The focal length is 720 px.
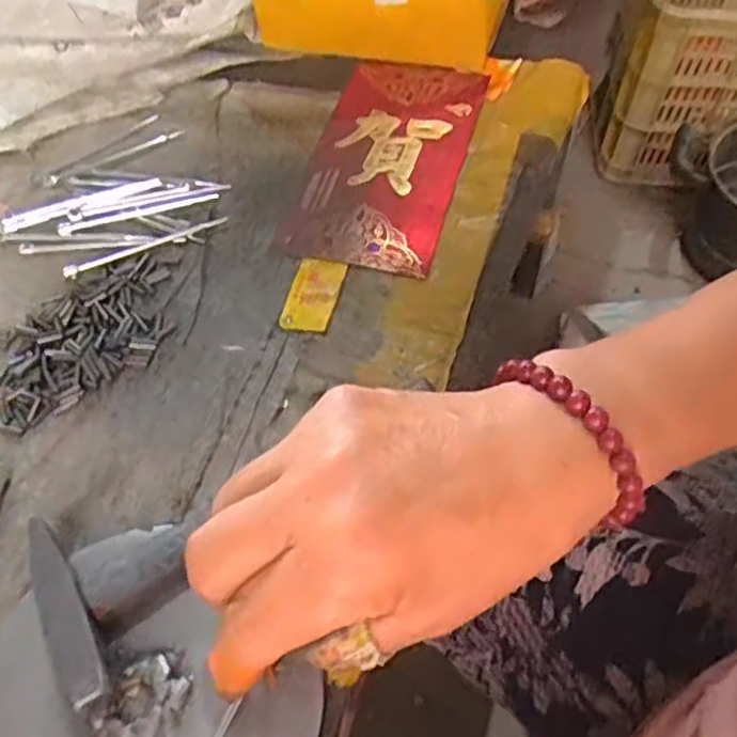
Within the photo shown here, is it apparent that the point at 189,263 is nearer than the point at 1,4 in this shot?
Yes

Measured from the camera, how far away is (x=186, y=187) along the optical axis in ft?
1.354

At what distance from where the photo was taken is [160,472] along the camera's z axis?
0.314 metres

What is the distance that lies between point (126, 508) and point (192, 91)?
0.287 meters

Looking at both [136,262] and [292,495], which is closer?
[292,495]

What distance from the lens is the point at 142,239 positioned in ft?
1.301

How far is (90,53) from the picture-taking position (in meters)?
0.486

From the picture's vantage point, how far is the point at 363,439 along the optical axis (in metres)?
0.218

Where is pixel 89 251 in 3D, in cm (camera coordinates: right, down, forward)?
(-15.3, -6.4, 39.5)

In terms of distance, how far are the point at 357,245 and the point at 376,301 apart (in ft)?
0.128

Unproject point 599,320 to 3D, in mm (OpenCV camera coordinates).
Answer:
(296, -61, 920)

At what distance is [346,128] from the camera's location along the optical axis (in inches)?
17.17

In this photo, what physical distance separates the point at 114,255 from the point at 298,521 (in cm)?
24.1

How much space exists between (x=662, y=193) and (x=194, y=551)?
3.730 ft

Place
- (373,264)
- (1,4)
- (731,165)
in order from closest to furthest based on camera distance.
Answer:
(373,264) < (1,4) < (731,165)

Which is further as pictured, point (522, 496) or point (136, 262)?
point (136, 262)

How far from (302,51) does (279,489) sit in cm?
36.4

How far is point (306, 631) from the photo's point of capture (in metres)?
0.207

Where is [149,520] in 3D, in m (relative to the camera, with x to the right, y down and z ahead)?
(-0.093, 0.064, 0.303)

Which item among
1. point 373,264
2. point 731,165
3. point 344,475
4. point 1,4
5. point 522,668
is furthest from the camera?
point 731,165

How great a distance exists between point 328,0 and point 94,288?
229mm

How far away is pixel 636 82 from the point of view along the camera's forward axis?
1110mm

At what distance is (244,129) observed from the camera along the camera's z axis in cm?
44.1
